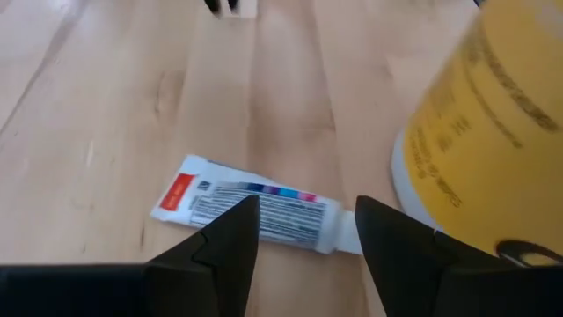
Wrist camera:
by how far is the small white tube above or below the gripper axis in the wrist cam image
Down: 0.8 centimeters.
